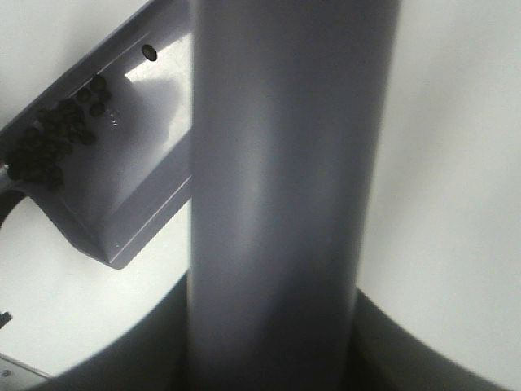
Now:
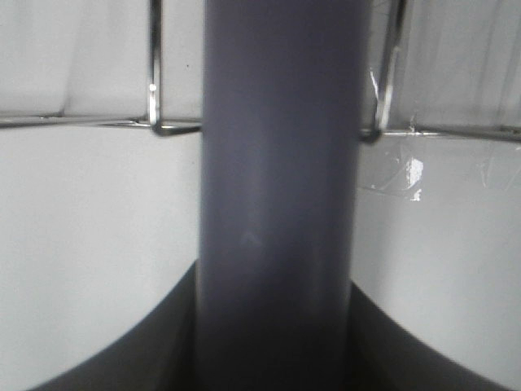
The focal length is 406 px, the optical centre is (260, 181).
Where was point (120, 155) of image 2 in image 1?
out of view
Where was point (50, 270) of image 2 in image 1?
[455, 79]
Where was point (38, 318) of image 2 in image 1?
[423, 115]
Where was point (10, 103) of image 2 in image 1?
out of view
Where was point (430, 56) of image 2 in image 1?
out of view
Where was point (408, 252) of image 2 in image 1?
out of view
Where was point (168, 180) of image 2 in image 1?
out of view
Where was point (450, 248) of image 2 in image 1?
out of view
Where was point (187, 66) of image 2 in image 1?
out of view
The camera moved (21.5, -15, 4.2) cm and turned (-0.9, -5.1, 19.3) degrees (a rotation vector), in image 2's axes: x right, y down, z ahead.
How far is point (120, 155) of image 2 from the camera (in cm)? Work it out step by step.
In image 1: out of view, so can't triangulate
Estimated depth ≈ 18.2 cm
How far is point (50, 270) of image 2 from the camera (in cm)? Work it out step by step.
In image 1: (455, 79)
Lens distortion: small
With the camera's turn undone = (455, 79) rotated by (0.9, 5.1, -19.3) degrees = (453, 0)
Disparity in x = 453 − 50 = 403 px
Pixels from centre = 453 − 260 = 193 px
Depth = (focal length × move right − pixels from centre × move ahead) ÷ disparity = (406 × 21.5 − 193 × 4.2) ÷ 403 = (8729 − 810.6) ÷ 403 = 7918.4 ÷ 403 = 19.6 cm
